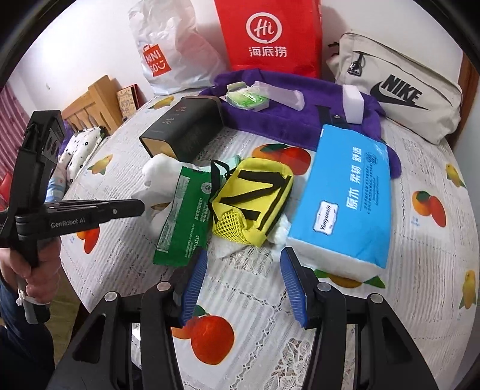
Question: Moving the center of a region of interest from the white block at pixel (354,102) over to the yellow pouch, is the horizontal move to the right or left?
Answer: Left.

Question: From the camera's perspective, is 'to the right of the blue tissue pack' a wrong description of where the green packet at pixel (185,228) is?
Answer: Yes.

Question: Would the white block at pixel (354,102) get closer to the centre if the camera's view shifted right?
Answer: Yes.

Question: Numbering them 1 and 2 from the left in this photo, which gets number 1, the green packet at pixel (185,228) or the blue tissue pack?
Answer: The green packet.

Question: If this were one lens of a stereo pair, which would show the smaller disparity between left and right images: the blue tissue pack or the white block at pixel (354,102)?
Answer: The white block.

